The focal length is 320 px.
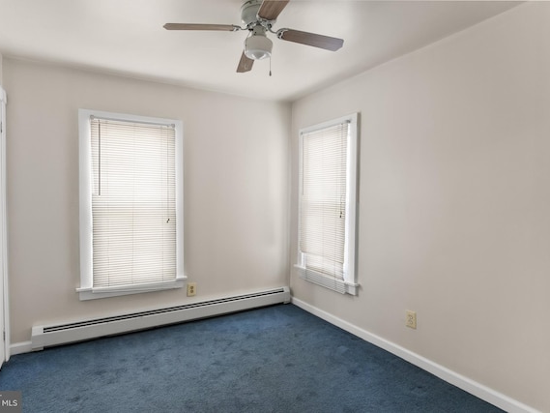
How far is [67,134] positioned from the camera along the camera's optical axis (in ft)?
9.28

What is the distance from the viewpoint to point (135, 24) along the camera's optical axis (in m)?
2.13

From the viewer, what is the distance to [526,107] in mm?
1981

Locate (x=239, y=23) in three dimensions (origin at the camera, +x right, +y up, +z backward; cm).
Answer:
(-24, 123, -215)

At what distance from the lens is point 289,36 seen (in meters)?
1.90

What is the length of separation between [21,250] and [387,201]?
3.19m

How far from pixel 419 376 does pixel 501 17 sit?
2506 mm

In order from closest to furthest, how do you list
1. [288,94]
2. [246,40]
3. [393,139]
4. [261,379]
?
1. [246,40]
2. [261,379]
3. [393,139]
4. [288,94]

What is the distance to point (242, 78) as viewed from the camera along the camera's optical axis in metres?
3.16

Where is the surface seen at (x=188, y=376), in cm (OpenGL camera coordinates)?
(-65, -126, -237)

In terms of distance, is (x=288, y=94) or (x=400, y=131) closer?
(x=400, y=131)

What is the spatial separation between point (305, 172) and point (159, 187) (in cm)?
164

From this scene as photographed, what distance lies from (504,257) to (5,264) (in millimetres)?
3674

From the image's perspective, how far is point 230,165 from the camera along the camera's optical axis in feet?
12.1

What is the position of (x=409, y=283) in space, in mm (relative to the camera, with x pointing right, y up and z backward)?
(1093, -631, -2664)

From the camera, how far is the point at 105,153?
2971 millimetres

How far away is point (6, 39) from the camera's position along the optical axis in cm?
230

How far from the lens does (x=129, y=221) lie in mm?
3100

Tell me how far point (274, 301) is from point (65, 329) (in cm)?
216

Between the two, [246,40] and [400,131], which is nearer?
[246,40]

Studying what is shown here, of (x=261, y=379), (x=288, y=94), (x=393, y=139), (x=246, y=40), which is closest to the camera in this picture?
(x=246, y=40)

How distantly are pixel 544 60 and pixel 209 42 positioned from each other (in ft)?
7.00

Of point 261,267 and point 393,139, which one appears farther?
point 261,267
